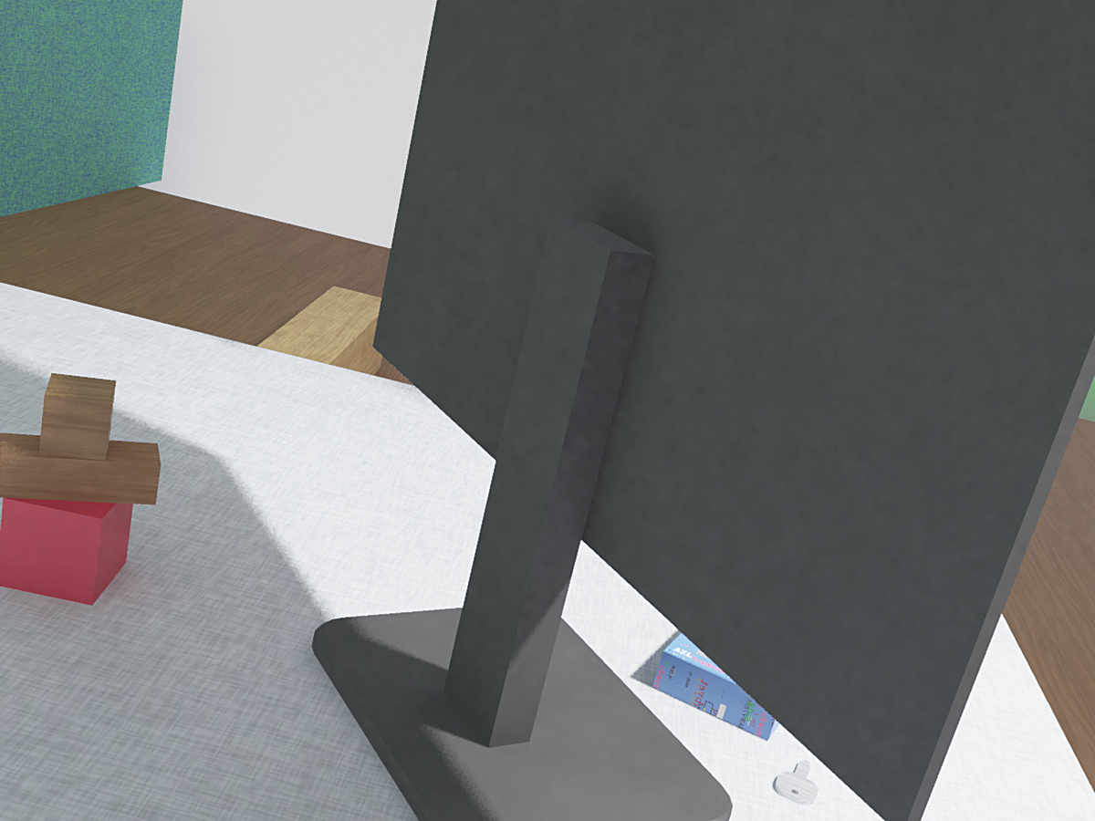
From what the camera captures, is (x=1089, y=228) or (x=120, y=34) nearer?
(x=1089, y=228)

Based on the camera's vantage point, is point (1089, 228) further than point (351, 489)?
No

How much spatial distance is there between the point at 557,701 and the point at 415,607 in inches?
5.05

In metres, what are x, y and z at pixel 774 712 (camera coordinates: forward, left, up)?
(0.504, -0.092, -0.123)

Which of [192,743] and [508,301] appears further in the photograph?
[508,301]

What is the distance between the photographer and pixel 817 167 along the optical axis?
1.599 feet

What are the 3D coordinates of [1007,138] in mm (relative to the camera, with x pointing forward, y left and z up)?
(413, -153, 91)

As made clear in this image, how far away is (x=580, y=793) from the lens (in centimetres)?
62.9

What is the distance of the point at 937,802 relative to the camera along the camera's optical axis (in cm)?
71.2

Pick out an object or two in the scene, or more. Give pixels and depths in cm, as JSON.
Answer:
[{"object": "key", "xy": [797, 784], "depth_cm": 69.1}]

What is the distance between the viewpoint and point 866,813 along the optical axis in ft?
2.249

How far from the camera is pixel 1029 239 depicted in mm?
405

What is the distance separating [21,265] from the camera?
3744mm

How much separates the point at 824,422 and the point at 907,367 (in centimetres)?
4.6

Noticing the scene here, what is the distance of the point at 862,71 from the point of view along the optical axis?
468 millimetres

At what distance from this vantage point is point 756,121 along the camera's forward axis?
517 millimetres

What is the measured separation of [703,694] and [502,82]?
0.378 meters

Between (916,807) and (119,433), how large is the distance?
678 millimetres
